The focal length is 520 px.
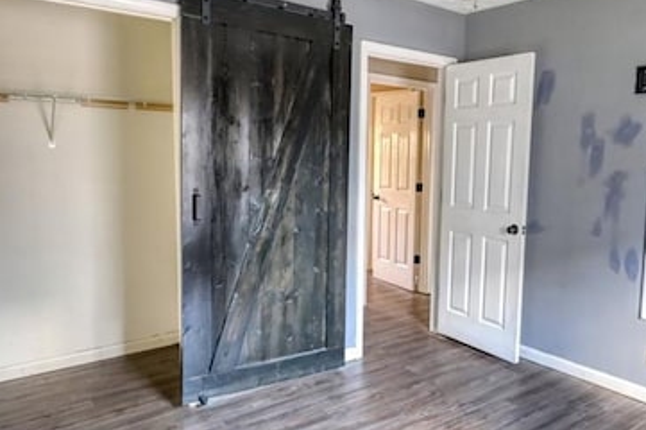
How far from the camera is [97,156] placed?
3725mm

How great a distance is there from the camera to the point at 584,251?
10.4 feet

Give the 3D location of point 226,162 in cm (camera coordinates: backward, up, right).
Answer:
(-306, 30, -53)

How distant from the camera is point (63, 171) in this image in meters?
3.63

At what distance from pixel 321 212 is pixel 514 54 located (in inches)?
70.0

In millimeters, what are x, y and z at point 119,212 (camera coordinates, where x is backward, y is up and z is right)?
(-3840, 20, -1375)

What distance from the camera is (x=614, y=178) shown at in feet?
9.78

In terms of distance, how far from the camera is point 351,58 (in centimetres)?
342

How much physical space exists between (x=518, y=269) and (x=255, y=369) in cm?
185

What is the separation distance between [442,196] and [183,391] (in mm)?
2277

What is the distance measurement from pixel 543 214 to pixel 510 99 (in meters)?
0.83

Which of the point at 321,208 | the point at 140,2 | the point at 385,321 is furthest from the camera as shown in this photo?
the point at 385,321

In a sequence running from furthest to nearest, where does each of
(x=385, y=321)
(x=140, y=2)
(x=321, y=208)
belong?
(x=385, y=321), (x=321, y=208), (x=140, y=2)

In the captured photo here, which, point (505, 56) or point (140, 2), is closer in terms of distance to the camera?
point (140, 2)

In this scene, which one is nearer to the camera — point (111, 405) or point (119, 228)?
point (111, 405)

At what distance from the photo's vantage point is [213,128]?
3006 millimetres

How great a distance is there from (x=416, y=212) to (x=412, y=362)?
212 centimetres

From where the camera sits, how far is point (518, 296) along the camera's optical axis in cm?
343

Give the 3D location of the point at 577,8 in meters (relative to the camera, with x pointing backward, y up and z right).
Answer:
(-3.15, 1.34, 1.65)

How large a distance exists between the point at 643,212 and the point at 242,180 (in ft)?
7.79

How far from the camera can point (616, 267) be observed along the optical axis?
299 cm

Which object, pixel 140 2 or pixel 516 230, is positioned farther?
pixel 516 230

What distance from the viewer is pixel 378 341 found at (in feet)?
13.3
